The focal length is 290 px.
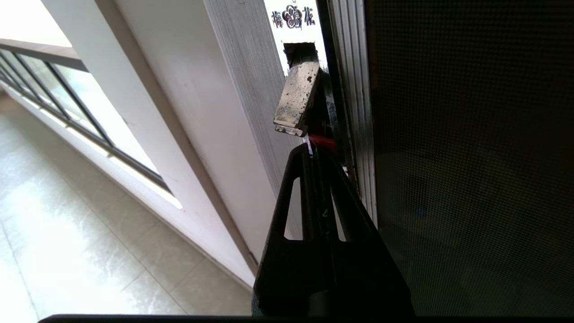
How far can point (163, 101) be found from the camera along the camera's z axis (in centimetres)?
82.8

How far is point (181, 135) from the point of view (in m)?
0.891

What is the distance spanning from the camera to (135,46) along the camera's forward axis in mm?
746

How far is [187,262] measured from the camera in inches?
68.85

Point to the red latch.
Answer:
(322,141)

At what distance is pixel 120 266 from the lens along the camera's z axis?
189.9 centimetres

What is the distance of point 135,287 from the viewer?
173.7 cm

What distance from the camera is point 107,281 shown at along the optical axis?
1838 mm
